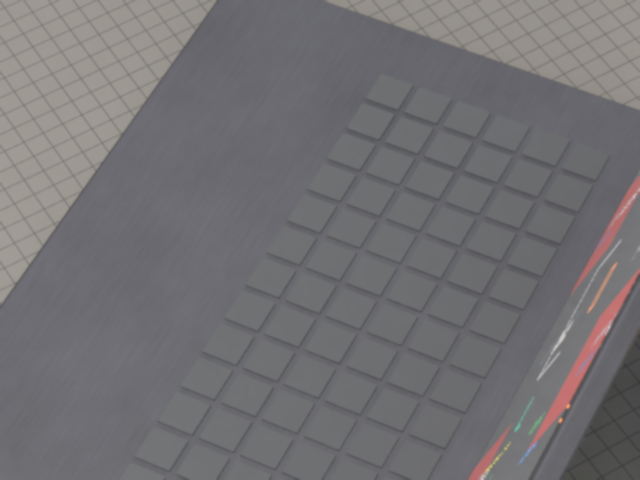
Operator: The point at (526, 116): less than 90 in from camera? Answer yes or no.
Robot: Yes.
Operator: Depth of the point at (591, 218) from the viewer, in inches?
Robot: About 43.4 in.
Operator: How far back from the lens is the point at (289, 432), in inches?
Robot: About 41.0 in.
